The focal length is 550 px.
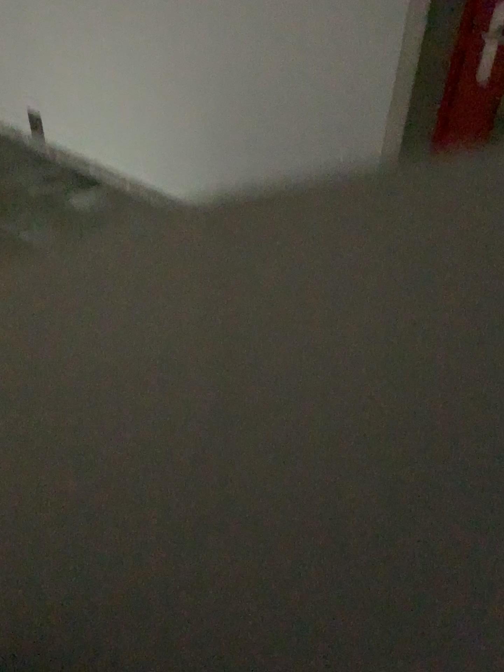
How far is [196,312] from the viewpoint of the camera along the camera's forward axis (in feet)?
7.24

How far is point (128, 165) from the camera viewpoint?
295 cm

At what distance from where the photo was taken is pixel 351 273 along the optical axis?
91.0 inches

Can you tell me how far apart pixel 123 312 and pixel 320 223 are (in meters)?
0.88

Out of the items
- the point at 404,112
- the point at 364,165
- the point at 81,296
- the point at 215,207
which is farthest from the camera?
the point at 215,207

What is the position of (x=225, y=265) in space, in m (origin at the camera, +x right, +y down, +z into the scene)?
(-0.11, -0.28, 2.46)

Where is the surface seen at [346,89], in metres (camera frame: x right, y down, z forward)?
(0.33, -0.83, 1.93)

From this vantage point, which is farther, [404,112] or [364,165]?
[364,165]

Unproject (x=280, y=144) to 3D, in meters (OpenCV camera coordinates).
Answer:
(0.12, -0.74, 2.23)

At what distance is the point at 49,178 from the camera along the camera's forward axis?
3.07 meters

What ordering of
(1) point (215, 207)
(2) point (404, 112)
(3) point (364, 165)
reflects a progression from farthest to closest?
(1) point (215, 207), (3) point (364, 165), (2) point (404, 112)

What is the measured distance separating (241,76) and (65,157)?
1.48 meters

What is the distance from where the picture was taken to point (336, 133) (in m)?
2.04

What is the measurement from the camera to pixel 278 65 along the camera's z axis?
2.06 metres

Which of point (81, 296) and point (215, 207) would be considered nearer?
point (81, 296)

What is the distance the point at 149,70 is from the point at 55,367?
4.71ft

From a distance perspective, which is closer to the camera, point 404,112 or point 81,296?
point 404,112

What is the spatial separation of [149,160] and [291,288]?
109 cm

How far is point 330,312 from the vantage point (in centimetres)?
223

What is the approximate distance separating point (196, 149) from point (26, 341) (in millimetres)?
1171

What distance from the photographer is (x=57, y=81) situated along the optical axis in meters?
3.00

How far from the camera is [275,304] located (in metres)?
2.27

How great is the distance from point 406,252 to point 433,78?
65cm
